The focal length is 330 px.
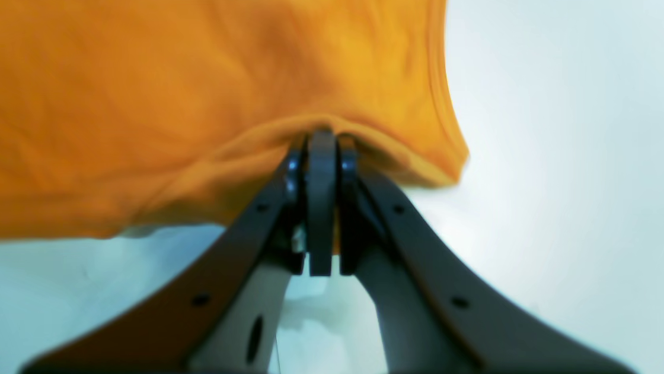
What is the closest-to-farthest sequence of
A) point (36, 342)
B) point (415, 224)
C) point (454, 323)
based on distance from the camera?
point (454, 323)
point (415, 224)
point (36, 342)

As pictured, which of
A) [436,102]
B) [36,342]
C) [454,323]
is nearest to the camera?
[454,323]

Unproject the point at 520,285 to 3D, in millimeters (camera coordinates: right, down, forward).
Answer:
(115, 60, 199)

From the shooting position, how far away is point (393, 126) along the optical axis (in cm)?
17.1

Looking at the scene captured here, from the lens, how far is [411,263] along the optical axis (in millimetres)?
66

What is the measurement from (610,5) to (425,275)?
0.20 metres

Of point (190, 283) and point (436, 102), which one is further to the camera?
point (436, 102)

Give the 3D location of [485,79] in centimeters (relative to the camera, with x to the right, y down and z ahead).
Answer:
(8.6, -6.1, 18.3)

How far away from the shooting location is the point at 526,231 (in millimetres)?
194

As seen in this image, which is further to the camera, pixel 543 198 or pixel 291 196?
pixel 543 198

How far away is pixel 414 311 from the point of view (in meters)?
0.06

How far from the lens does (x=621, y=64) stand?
0.17m

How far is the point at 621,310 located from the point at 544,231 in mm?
68

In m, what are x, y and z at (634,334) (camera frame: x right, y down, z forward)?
(0.184, 0.089, 0.196)

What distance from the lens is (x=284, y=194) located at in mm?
90

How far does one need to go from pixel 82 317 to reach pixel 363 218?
24.9 cm

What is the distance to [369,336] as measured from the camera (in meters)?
0.22

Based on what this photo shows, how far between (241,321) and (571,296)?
0.21 m

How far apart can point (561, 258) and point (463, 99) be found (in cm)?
11.2

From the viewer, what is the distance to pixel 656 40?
170mm

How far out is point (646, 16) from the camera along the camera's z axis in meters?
0.17

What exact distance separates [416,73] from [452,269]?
0.14m

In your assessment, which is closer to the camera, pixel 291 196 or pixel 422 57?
pixel 291 196
